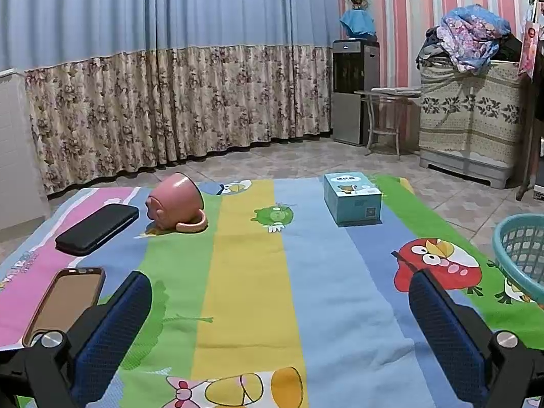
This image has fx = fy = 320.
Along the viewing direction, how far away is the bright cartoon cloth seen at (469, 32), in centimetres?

166.0 cm

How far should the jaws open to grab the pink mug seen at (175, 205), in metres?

0.088 m

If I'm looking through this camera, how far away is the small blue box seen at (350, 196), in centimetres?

46.0 cm

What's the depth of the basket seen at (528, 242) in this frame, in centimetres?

40.9 cm

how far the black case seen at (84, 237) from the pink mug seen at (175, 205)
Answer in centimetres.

15.6 cm

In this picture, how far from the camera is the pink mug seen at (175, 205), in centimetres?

45.5 cm

